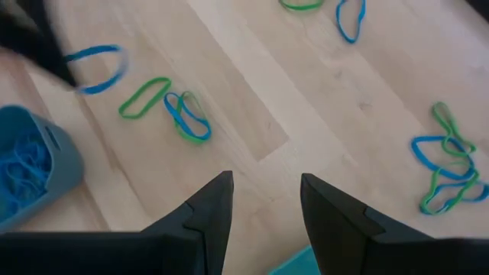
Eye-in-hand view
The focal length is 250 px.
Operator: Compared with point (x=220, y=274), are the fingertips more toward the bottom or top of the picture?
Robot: The fingertips are nearer the top of the picture than point (x=220, y=274).
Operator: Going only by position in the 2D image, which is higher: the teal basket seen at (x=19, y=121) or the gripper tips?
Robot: In the 2D image, the teal basket seen at (x=19, y=121) appears higher than the gripper tips.
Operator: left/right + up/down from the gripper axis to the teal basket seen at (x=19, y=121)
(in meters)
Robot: The gripper should go 0.269m to the left and 0.024m down.
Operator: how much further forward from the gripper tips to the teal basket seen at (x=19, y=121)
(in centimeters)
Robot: Around 17.3cm to go.
